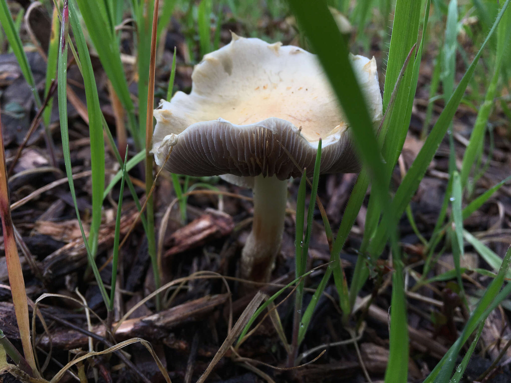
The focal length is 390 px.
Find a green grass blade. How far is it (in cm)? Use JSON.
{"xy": [335, 257], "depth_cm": 9.0}
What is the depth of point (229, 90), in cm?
12.0
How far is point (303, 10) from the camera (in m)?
0.045
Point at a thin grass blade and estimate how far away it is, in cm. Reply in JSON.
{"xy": [118, 235], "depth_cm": 8.7}
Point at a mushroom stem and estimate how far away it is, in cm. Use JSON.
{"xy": [264, 229], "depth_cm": 12.0}
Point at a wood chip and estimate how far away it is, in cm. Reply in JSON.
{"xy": [141, 324], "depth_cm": 10.3}
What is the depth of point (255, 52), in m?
0.123
